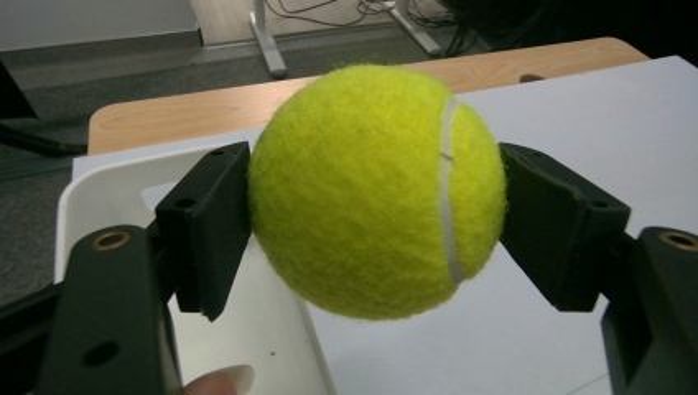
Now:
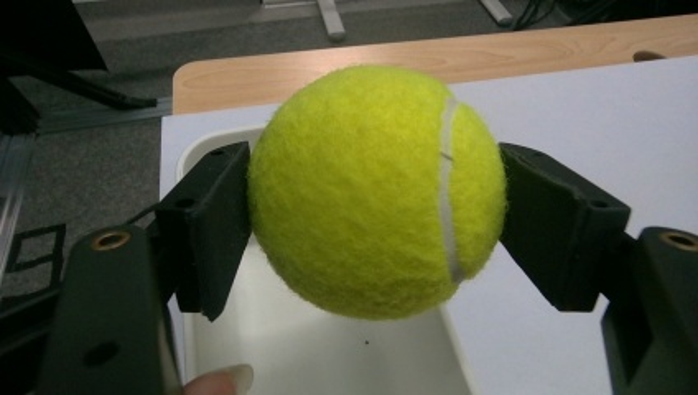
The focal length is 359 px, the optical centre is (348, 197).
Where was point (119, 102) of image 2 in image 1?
[52, 150]
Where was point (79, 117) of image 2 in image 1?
[6, 168]
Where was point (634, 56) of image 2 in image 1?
[520, 79]
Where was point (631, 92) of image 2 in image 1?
[514, 109]
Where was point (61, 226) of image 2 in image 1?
out of view
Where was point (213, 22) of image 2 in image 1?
[153, 65]
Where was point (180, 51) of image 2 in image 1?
[119, 95]
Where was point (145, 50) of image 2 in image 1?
[81, 95]
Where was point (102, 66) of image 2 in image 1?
[32, 114]
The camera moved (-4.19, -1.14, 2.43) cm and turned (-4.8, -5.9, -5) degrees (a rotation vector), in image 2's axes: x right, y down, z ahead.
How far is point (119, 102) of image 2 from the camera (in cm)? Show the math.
Same point in image 1: (52, 150)
Lens distortion: small
With the camera's turn undone = (52, 150) rotated by (4.8, 5.9, 5) degrees = (111, 101)
Shift in x = 111 - 119 = -8 px, too small to triangulate
Depth ≈ 114.9 cm
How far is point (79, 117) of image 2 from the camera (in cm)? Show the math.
Same point in image 1: (6, 168)
Lens distortion: small
With the camera's turn undone = (6, 168) rotated by (4.8, 5.9, 5) degrees = (71, 115)
Shift in x = 71 - 79 = -8 px, too small to triangulate
Depth ≈ 116.5 cm
